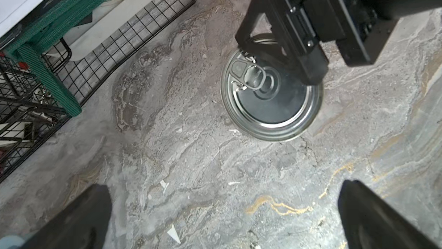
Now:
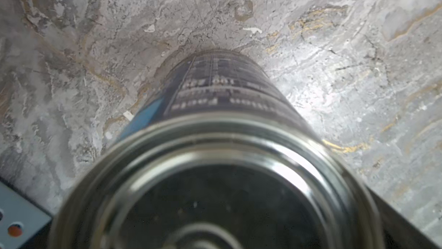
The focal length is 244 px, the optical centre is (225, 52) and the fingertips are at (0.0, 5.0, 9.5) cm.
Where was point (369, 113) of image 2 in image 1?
[309, 184]
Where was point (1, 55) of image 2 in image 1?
[100, 145]
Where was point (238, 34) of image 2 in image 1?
[226, 133]
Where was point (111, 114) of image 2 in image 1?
[153, 182]
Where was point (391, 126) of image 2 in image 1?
[325, 194]
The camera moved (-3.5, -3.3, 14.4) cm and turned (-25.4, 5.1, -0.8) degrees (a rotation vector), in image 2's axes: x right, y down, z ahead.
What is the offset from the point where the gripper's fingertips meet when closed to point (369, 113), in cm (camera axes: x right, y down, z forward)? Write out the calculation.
Match in image 1: (309, 184)
Lens distortion: small
With the camera's turn undone = (309, 184) rotated by (25.4, -5.1, 0.8) degrees = (276, 64)
Parallax in x = 276 - 369 = -93 px
Pixels from centre = 276 - 225 = 51 px
Depth = (focal length * move right - pixels from centre * move ahead) / parallax = (244 * (-3.5) - 51 * 14.4) / (-93) = (-854 - 734.4) / (-93) = -1588.4 / (-93) = 17.1 cm
Right of the camera: about 10.1 cm
Down from the camera: about 4.0 cm
Offset = (right, down, depth) - fingertips = (10.1, 4.0, 17.1) - (0.0, 5.0, 9.5) = (10.1, -1.0, 7.6) cm
If I closed now, would that point be between the fingertips? no
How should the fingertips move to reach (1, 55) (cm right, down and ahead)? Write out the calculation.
Match in image 1: (100, 145)
Lens distortion: small
With the camera's turn undone = (100, 145) rotated by (25.4, -5.1, 0.8) degrees = (80, 32)
Parallax in x = 80 - 1 = 79 px
Pixels from centre = 80 - 225 = -145 px
Depth = (focal length * move right - pixels from centre * move ahead) / parallax = (244 * (-3.5) - (-145) * 14.4) / 79 = (-854 - (-2088)) / 79 = 1234 / 79 = 15.6 cm
Right of the camera = (x - centre x) * depth / focal length = (1 - 225) * 15.6 / 244 = -14.3 cm
Down from the camera = (y - centre y) * depth / focal length = (55 - 52) * 15.6 / 244 = 0.2 cm
Offset = (right, down, depth) - fingertips = (-14.3, 0.2, 15.6) - (0.0, 5.0, 9.5) = (-14.3, -4.8, 6.1) cm
If I closed now, would that point be between the fingertips? no
